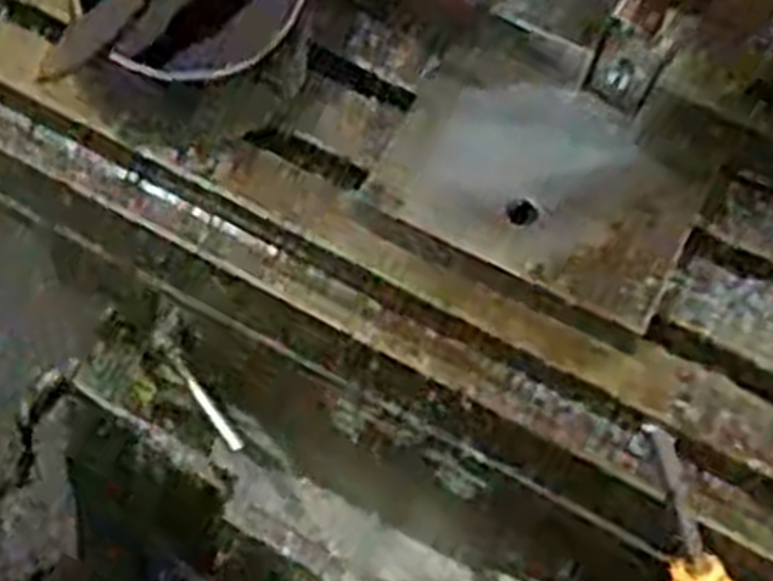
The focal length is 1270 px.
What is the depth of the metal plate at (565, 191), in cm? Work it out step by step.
Edge pixels: (408, 109), (681, 256)
True span ≈ 13.1 cm
Apparent span = sqrt((681 - 408)^2 + (256 - 109)^2) = 310 px
Distance = focal length * true span / apparent span = 1270 * 13.1 / 310 = 53.7 cm
